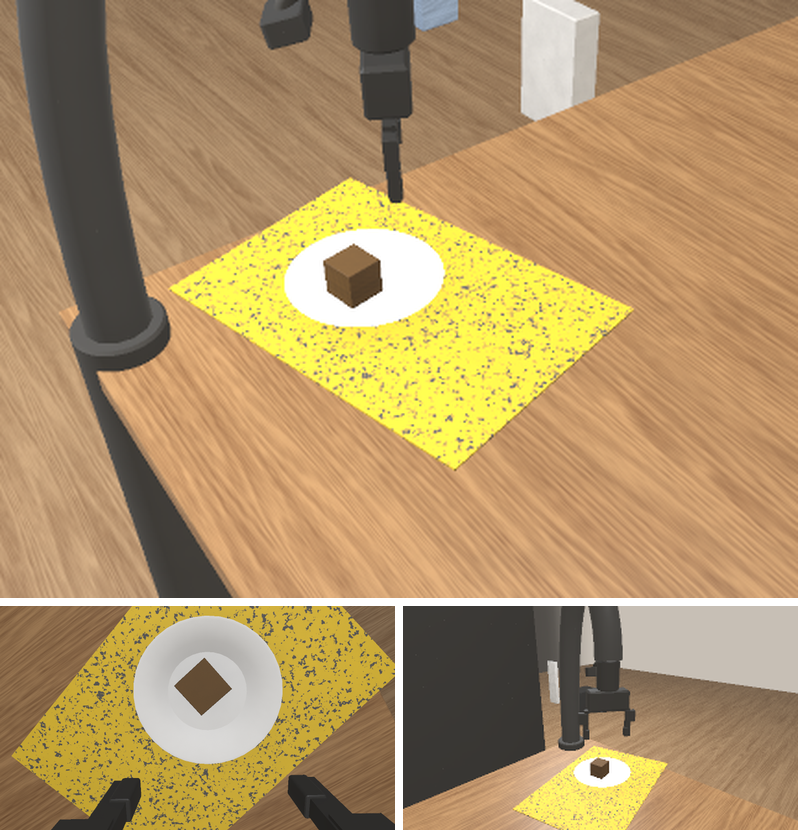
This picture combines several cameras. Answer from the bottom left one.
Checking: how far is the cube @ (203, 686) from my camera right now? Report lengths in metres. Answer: 0.225 m
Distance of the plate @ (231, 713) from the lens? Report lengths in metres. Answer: 0.270 m
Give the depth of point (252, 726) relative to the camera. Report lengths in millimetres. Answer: 264 mm
